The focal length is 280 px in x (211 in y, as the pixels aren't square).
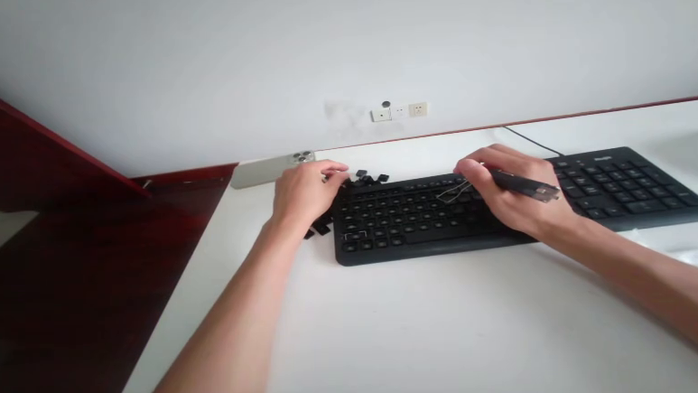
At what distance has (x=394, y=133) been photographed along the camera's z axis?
1.439 m

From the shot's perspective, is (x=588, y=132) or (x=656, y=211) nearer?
(x=656, y=211)

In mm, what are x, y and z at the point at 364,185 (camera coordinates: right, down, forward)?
(25, -24, 441)

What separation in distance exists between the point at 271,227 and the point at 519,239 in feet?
0.939

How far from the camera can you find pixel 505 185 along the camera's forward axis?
0.856ft

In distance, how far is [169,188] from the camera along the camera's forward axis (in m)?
1.907

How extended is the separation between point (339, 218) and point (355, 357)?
195mm

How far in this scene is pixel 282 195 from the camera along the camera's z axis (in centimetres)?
35.1

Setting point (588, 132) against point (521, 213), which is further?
point (588, 132)

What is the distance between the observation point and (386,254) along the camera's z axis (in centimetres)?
34.6

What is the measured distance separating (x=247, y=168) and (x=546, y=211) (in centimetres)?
47.5

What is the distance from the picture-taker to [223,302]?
0.951ft

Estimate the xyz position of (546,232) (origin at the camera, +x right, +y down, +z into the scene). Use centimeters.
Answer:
(19.1, 4.6, 27.0)

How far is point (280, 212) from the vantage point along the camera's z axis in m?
0.338

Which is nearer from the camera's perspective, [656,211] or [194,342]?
[194,342]

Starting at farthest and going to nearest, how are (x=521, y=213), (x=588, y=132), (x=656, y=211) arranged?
(x=588, y=132)
(x=656, y=211)
(x=521, y=213)

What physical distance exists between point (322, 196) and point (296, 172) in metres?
0.052

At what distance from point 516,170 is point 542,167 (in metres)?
0.030

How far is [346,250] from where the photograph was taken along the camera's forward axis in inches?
14.25

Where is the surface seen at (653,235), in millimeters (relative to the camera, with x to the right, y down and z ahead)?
(318, 54, 290)

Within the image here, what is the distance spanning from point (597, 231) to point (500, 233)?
9.3 cm

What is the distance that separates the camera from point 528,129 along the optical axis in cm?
46.0

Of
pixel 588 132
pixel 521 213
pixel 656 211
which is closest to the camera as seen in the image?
pixel 521 213
